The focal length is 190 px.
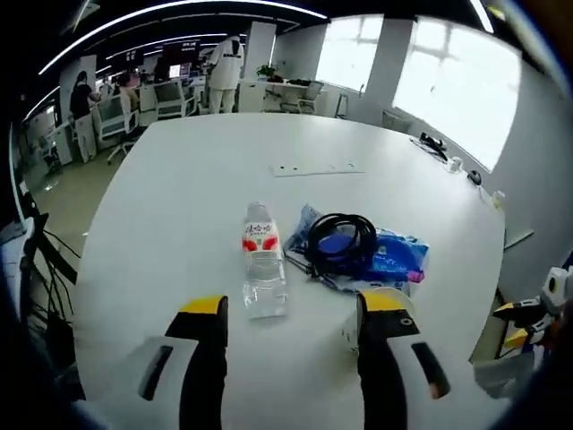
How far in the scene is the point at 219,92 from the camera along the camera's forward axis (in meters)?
2.05

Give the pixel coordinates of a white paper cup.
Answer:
(351, 333)

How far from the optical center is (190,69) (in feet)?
6.59

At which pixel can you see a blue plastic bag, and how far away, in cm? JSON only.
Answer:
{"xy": [389, 258], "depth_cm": 27.6}

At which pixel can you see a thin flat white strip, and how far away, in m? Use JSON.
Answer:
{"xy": [313, 168], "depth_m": 0.496}

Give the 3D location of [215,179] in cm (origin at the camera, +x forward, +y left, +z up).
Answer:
(39.1, 17.0, 7.4)

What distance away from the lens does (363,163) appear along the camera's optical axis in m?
0.60

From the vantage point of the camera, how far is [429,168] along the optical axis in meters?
0.79

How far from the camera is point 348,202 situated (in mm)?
414

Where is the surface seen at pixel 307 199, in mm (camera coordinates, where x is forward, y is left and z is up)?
(394, -32, 29)

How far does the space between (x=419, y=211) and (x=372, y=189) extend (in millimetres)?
158

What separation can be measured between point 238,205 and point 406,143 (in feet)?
3.97

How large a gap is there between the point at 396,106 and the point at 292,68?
12.780 ft

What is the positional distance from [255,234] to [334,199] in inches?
9.15

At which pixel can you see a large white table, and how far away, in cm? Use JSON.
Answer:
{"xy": [179, 179], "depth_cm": 37.2}

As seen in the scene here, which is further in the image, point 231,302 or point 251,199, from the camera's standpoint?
point 251,199

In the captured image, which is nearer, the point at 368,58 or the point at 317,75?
the point at 368,58

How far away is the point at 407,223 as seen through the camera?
40.0 centimetres

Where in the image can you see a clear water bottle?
(263, 265)

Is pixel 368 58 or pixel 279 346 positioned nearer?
pixel 279 346

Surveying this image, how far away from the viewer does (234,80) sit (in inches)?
77.75

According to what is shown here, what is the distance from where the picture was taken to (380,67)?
2.18 metres
